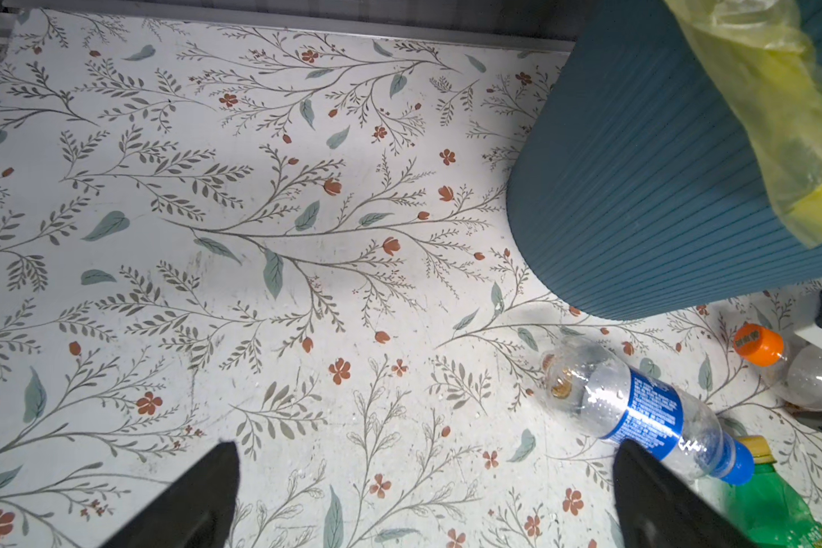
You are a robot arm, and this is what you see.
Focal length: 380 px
Question: If you kept only the pixel columns with index above width / 2, would the blue cap at pixel (740, 475) still be visible?
Answer: yes

Question: If the image were wrongly displayed as its mirror image, which way would one look from the green bottle at pixel (766, 510) to find the blue-labelled bottle at pixel (620, 404), left or right?
Answer: right

Question: Which direction, left or right as seen in the image, should the blue-labelled bottle at pixel (620, 404) be nudged to get it closer to the green bottle at pixel (766, 510)?
Answer: right

